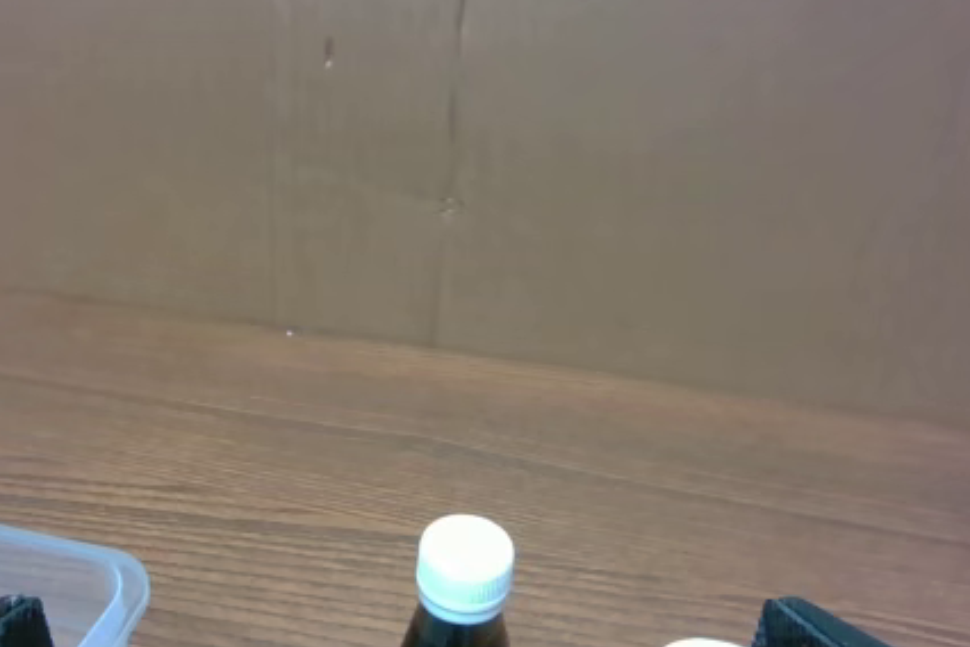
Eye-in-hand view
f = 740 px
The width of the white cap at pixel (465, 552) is 22mm.
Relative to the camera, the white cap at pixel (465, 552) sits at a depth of 176mm.
